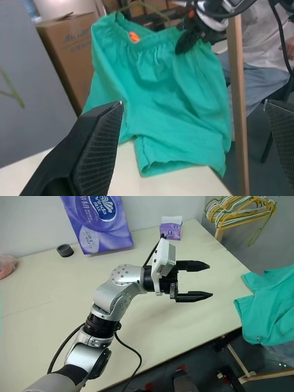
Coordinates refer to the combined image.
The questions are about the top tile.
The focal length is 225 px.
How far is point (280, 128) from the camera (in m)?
0.092
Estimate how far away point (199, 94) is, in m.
0.426
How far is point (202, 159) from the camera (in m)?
0.381
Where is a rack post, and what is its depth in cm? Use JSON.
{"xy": [238, 92], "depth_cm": 68.9}
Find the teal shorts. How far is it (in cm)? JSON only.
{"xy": [160, 92], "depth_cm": 45.9}
